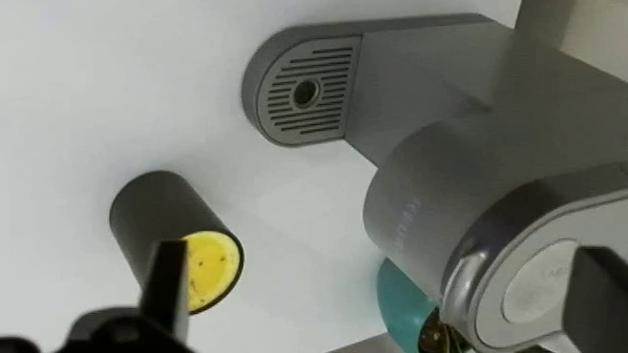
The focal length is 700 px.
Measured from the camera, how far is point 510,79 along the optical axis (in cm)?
56.5

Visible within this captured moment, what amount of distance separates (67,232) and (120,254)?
0.202 ft

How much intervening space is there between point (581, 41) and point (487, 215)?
2.020 feet

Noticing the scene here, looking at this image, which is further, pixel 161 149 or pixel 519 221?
pixel 161 149

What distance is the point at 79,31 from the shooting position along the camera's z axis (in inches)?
20.62

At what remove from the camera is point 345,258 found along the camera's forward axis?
83.3 cm

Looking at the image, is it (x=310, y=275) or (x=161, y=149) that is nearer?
(x=161, y=149)

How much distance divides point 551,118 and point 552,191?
0.329ft

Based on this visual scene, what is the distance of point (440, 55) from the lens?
0.60 m

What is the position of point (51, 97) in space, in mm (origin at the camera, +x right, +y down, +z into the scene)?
(-207, -62, 537)

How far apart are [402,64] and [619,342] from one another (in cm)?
46.1

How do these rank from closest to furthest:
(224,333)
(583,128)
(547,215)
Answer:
(547,215), (583,128), (224,333)

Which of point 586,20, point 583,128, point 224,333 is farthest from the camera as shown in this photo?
point 586,20

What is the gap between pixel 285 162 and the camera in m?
0.70

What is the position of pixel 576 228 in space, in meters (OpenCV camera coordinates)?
(0.155, 0.031, 0.432)

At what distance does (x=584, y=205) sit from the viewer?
423 millimetres

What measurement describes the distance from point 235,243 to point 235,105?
133 millimetres

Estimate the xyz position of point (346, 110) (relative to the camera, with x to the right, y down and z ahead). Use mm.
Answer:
(30, -62, 666)

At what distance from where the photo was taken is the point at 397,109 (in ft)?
1.96

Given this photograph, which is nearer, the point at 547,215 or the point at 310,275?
the point at 547,215

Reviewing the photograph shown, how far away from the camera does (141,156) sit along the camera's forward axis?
61.0 cm

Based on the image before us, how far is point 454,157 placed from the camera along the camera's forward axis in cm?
45.9

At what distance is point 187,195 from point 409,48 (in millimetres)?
230
